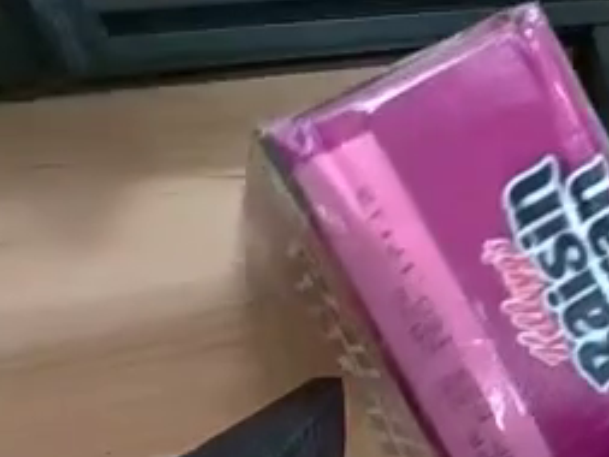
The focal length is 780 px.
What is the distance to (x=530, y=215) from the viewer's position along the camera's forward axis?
0.099 m

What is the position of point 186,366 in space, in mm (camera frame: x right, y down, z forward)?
(-29, 36, 212)

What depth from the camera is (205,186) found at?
0.220 m

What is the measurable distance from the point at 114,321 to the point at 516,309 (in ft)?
0.455

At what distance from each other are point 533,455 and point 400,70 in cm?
5.3

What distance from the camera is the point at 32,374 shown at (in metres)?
0.211

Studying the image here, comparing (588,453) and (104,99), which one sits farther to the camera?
(104,99)

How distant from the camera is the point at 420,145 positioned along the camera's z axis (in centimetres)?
10.1

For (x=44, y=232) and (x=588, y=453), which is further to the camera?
(x=44, y=232)

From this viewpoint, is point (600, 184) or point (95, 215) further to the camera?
point (95, 215)

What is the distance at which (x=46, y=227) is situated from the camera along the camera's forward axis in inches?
8.57

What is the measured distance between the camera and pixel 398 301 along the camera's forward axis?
9.8cm

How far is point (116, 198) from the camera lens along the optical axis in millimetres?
219

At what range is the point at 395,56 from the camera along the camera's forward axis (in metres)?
0.226

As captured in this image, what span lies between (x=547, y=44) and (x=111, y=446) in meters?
0.154

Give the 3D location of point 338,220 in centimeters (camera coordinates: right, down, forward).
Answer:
(0.5, -0.1, 10.1)

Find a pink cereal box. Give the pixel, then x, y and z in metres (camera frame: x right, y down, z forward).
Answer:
(506, 297), at (0.026, 0.009, 0.097)
